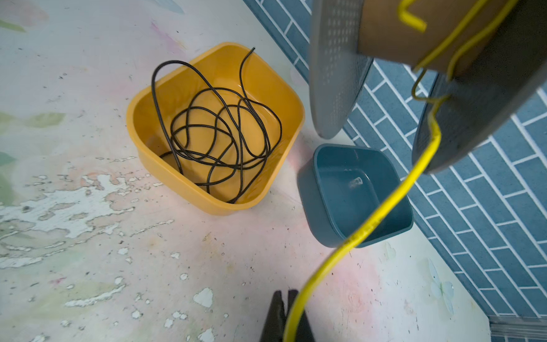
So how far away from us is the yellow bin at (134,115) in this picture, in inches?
Around 8.5 inches
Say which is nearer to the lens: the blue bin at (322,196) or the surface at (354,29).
The surface at (354,29)
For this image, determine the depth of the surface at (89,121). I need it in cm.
Around 25.2 centimetres
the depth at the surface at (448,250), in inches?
Around 21.7 inches
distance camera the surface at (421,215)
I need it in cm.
Around 55.0 centimetres
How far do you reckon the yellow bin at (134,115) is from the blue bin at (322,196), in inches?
Around 9.4 inches
